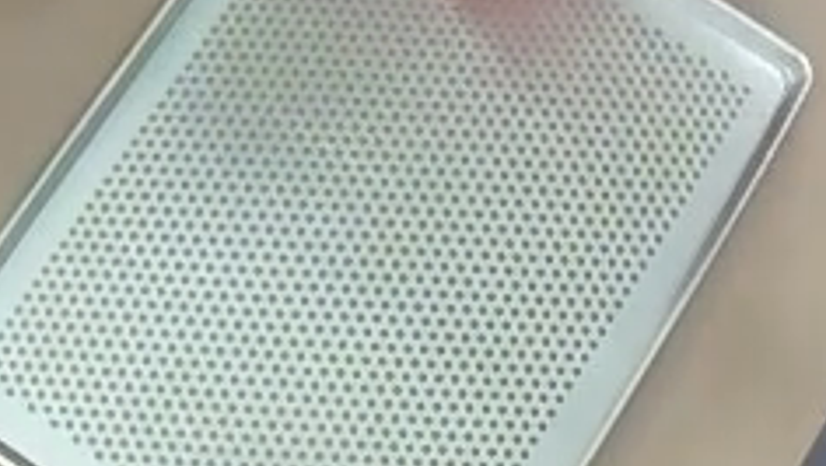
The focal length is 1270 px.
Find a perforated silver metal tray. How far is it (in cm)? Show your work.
Location: (313, 320)
Edge pixels: (118, 74), (616, 406)
Size in pixels = sqrt((616 - 118)^2 + (406 - 74)^2) = 599 px
True size ≈ 30.7 cm
Distance from the camera = focal length * true size / size in pixels = 1270 * 30.7 / 599 = 65.1 cm
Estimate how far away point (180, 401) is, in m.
0.624
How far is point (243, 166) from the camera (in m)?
0.644
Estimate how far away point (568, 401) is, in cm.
61.1
